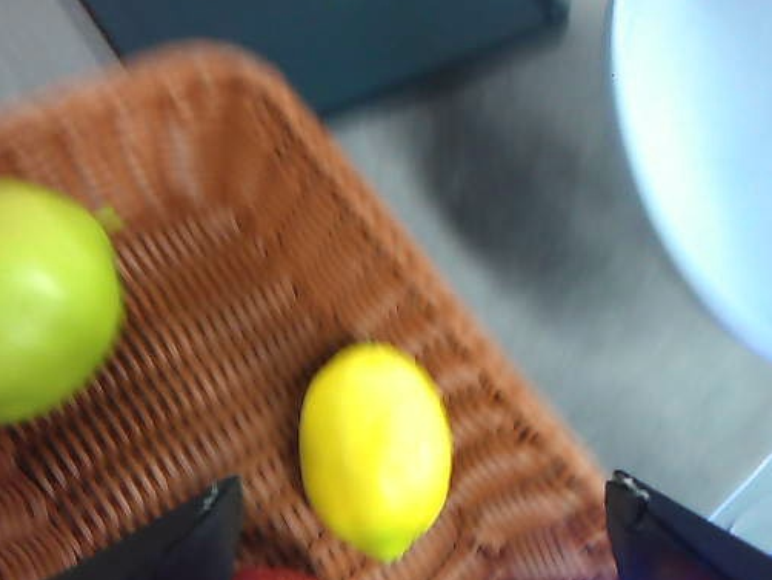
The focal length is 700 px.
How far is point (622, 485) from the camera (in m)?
0.129
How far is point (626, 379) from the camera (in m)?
0.364
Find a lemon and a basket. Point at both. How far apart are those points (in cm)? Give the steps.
Lemon: at (377, 445), depth ≈ 24.3 cm
Basket: at (262, 293), depth ≈ 31.2 cm
Offset in the image plane ≈ 8.2 cm
Depth offset = 31.2 − 24.3 = 6.9 cm
Total distance = √(offset in the image plane² + depth offset²) = √(8.2² + 6.9²) = 10.7 cm
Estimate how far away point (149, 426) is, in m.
0.276
